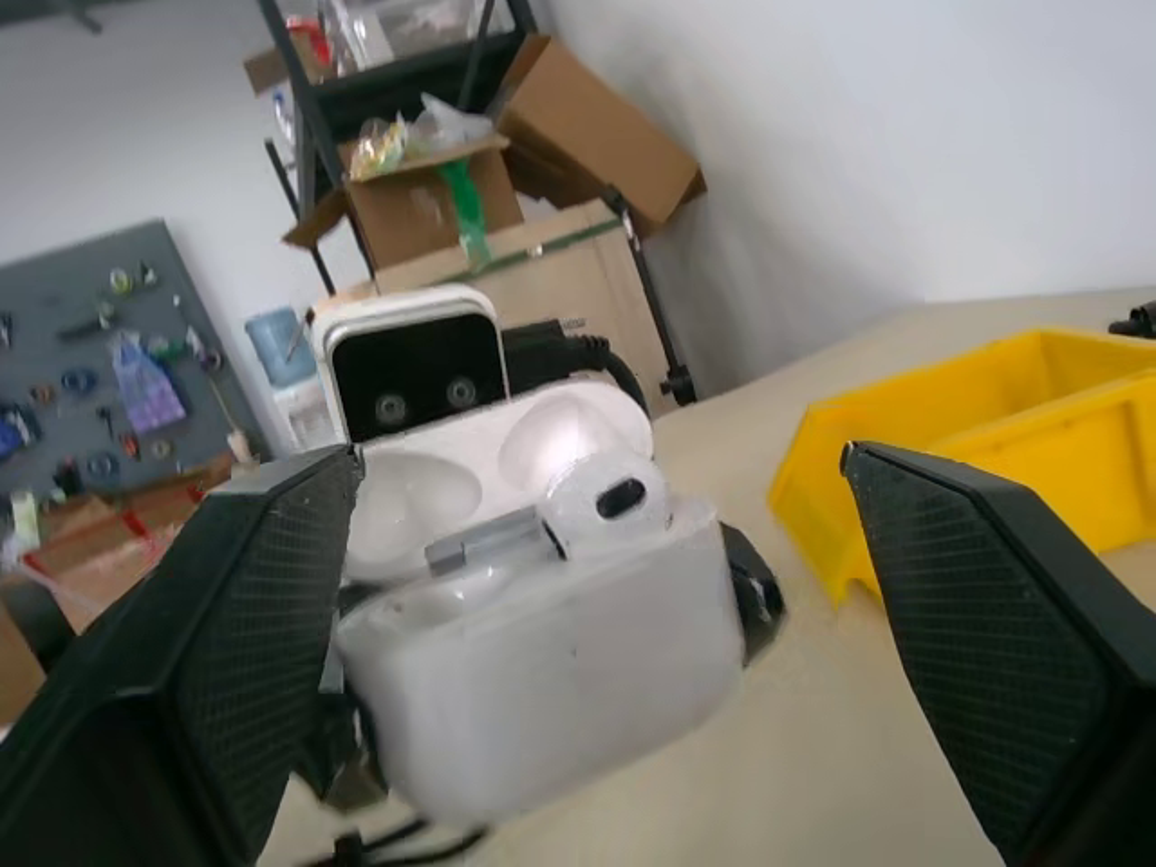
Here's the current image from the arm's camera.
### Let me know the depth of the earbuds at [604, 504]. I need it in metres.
It's roughly 0.093m from the lens.

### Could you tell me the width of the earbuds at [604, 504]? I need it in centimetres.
Just about 1.7cm.

